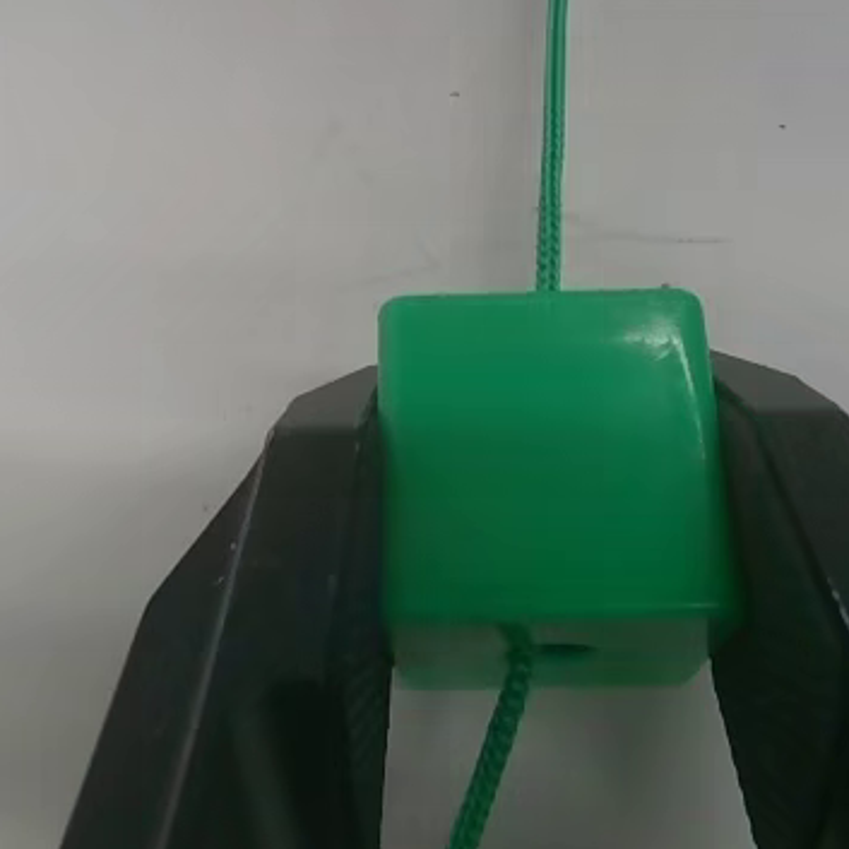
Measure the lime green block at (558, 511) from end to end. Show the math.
Actual size: about 3.6 cm
Edges: (551, 294), (565, 681)
Apparent size = sqrt((565 - 551)^2 + (681 - 294)^2) = 387 px
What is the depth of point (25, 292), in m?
0.111
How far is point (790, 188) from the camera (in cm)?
11.0
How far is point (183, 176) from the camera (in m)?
0.115
